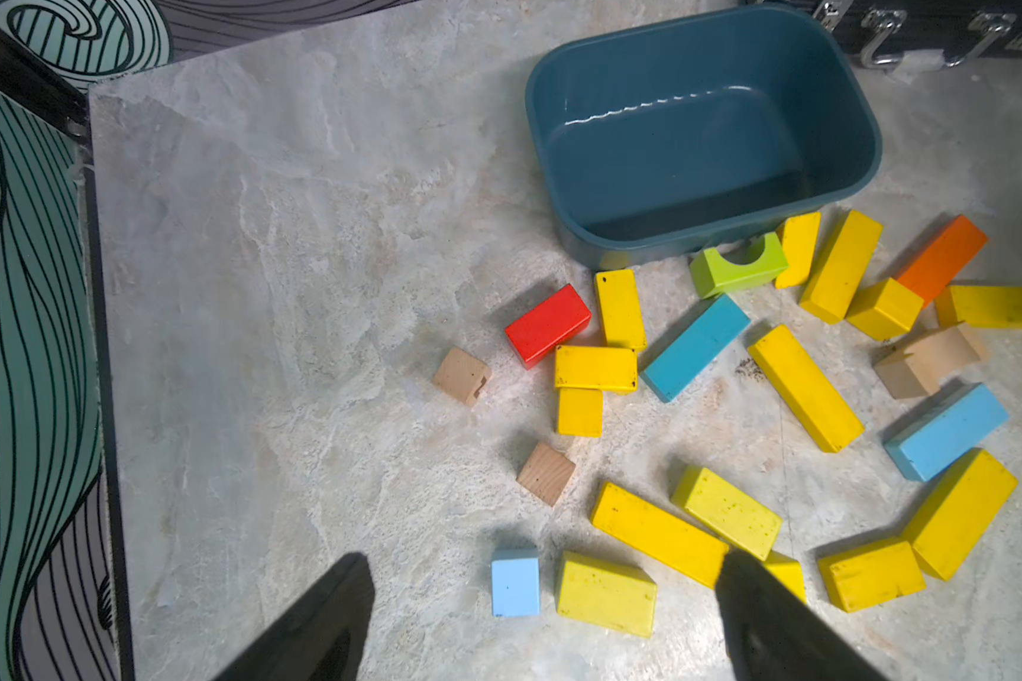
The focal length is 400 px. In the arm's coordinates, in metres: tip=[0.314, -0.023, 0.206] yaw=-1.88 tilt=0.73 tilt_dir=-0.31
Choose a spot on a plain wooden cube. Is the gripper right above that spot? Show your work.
Plain wooden cube: at (462, 376)
Going straight down, the gripper lands at: (546, 493)
Offset right in the image ≈ -0.057 m
Offset up in the image ≈ 0.070 m
Image right, in the arm's axes = (cos(yaw), sin(yaw)) = (cos(-1.88), sin(-1.88)) = (-0.304, -0.953)
Image up, in the arm's axes = (-sin(yaw), cos(yaw)) = (0.953, -0.304)
Move = offset right * image right + offset up * image up = -0.057 * (-0.304, -0.953) + 0.070 * (0.953, -0.304) = (0.084, 0.033) m
Goal = tip + move = (0.314, -0.023) + (0.084, 0.033) = (0.398, 0.010) m
Distance to move = sqrt(0.084^2 + 0.033^2) = 0.090 m
Lined up (within 0.02 m)? 0.090 >= 0.02, so no
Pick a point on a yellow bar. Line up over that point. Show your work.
Yellow bar: at (628, 517)
Going straight down, the gripper lands at: (546, 493)
Offset right in the image ≈ 0.055 m
Offset up in the image ≈ -0.016 m
Image right, in the arm's axes = (cos(yaw), sin(yaw)) = (cos(-1.88), sin(-1.88)) = (-0.304, -0.953)
Image up, in the arm's axes = (-sin(yaw), cos(yaw)) = (0.953, -0.304)
Move = offset right * image right + offset up * image up = 0.055 * (-0.304, -0.953) + (-0.016) * (0.953, -0.304) = (-0.032, -0.048) m
Goal = tip + move = (0.314, -0.023) + (-0.032, -0.048) = (0.282, -0.071) m
Distance to move = sqrt((-0.032)^2 + (-0.048)^2) = 0.058 m
Lined up before the move (within 0.02 m)? 0.058 >= 0.02, so no
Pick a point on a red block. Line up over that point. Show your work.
Red block: at (557, 320)
Going straight down, the gripper lands at: (546, 493)
Offset right in the image ≈ 0.009 m
Offset up in the image ≈ 0.108 m
Image right, in the arm's axes = (cos(yaw), sin(yaw)) = (cos(-1.88), sin(-1.88)) = (-0.304, -0.953)
Image up, in the arm's axes = (-sin(yaw), cos(yaw)) = (0.953, -0.304)
Move = offset right * image right + offset up * image up = 0.009 * (-0.304, -0.953) + 0.108 * (0.953, -0.304) = (0.100, -0.041) m
Goal = tip + move = (0.314, -0.023) + (0.100, -0.041) = (0.414, -0.064) m
Distance to move = sqrt(0.100^2 + (-0.041)^2) = 0.108 m
Lined up before the move (within 0.02 m)? 0.108 >= 0.02, so no
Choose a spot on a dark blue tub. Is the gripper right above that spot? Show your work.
Dark blue tub: at (702, 123)
Going straight down, the gripper lands at: (546, 493)
Offset right in the image ≈ 0.140 m
Offset up in the image ≈ 0.286 m
Image right, in the arm's axes = (cos(yaw), sin(yaw)) = (cos(-1.88), sin(-1.88)) = (-0.304, -0.953)
Image up, in the arm's axes = (-sin(yaw), cos(yaw)) = (0.953, -0.304)
Move = offset right * image right + offset up * image up = 0.140 * (-0.304, -0.953) + 0.286 * (0.953, -0.304) = (0.230, -0.220) m
Goal = tip + move = (0.314, -0.023) + (0.230, -0.220) = (0.544, -0.243) m
Distance to move = sqrt(0.230^2 + (-0.220)^2) = 0.318 m
Lined up (within 0.02 m)? 0.318 >= 0.02, so no
